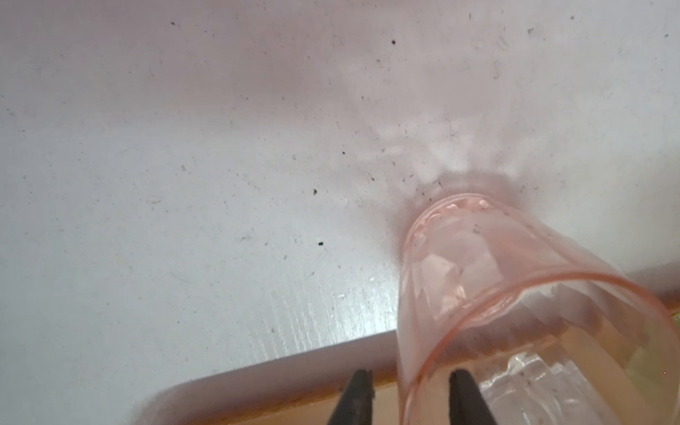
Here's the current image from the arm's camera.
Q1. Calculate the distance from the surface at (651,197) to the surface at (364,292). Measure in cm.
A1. A string stretched from the surface at (651,197) to the surface at (364,292) would measure 13.0 cm.

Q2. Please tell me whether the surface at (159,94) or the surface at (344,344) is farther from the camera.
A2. From the camera's viewpoint, the farther of the surface at (159,94) and the surface at (344,344) is the surface at (344,344).

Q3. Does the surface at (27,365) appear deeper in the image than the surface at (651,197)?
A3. yes

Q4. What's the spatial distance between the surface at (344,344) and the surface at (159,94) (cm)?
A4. The distance of the surface at (344,344) from the surface at (159,94) is about 11.6 cm.

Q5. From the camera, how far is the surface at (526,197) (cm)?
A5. The surface at (526,197) is at a depth of 15.1 cm.

